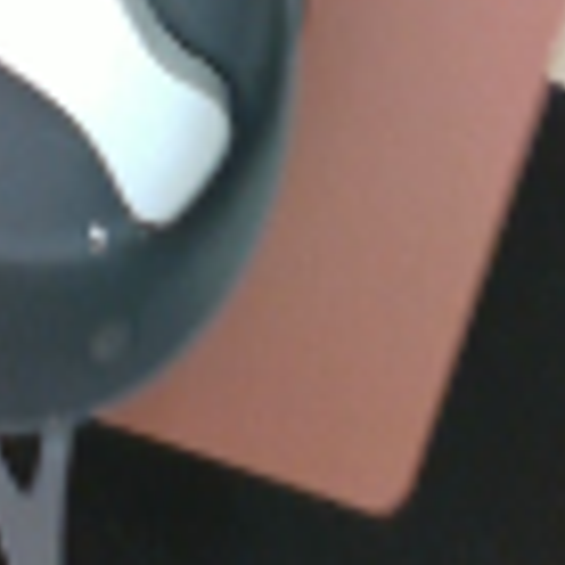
Input: Work out how far the pan at (135, 225) is from the camera's viewpoint. (Unit: m) Number only.
Output: 0.228
Input: What's the depth of the spot at pixel (249, 348) in this frame? (Unit: m) Number only.
Output: 0.252
